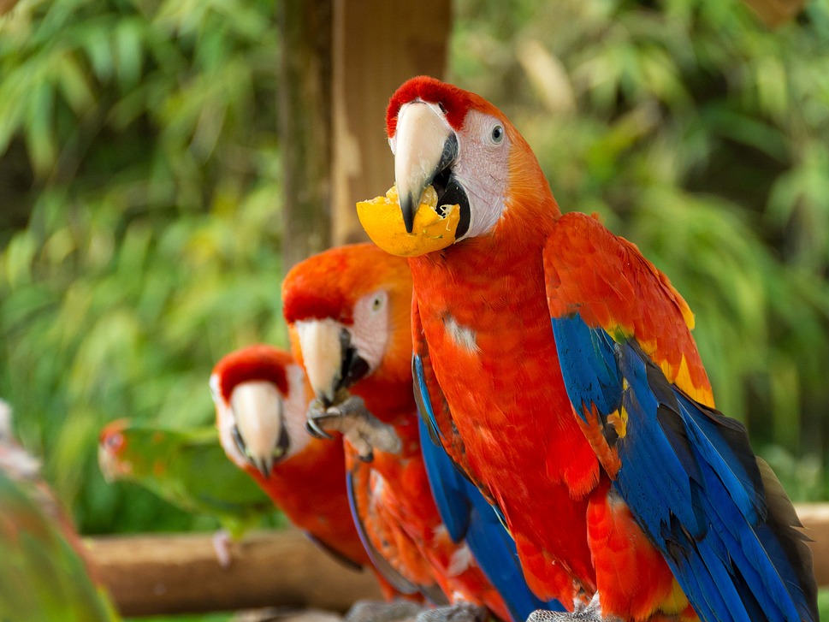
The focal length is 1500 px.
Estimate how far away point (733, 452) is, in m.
0.957
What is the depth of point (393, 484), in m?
1.200
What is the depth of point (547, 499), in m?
0.989
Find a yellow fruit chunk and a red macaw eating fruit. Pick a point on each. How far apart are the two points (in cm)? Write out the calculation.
Yellow fruit chunk: at (423, 227), depth ≈ 89.0 cm
Red macaw eating fruit: at (586, 410), depth ≈ 93.7 cm
Difference across the image ≈ 14.8 cm
Depth difference = 93.7 − 89.0 = 4.7 cm
Distance = √(difference across the image² + depth difference²) = √(14.8² + 4.7²) = 15.5 cm
